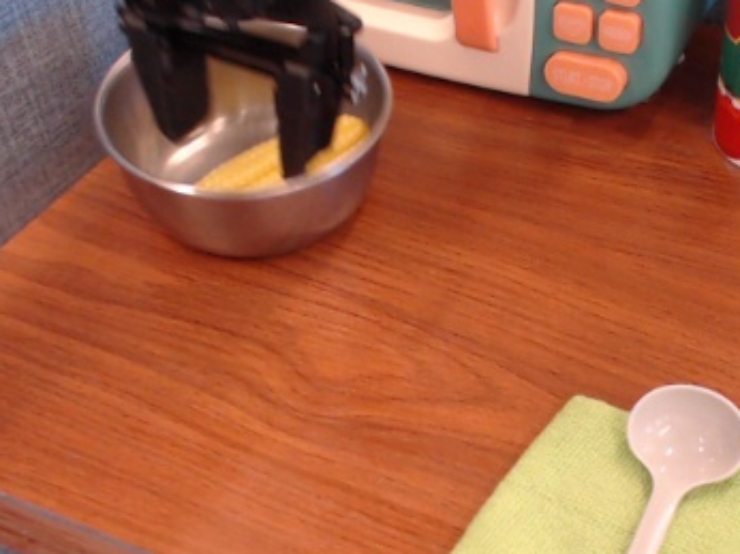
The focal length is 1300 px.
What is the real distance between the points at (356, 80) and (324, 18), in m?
0.025
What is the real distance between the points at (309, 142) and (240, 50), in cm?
4.1
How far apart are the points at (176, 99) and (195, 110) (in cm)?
1.5
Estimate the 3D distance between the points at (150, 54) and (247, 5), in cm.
5.2
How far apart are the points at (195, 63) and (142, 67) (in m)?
0.024
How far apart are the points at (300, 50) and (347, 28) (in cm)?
2.3
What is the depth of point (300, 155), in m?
0.484
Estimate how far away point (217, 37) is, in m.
0.477
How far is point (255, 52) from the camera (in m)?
0.473
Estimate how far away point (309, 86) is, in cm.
46.1
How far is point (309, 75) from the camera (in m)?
0.458
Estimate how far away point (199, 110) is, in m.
0.520
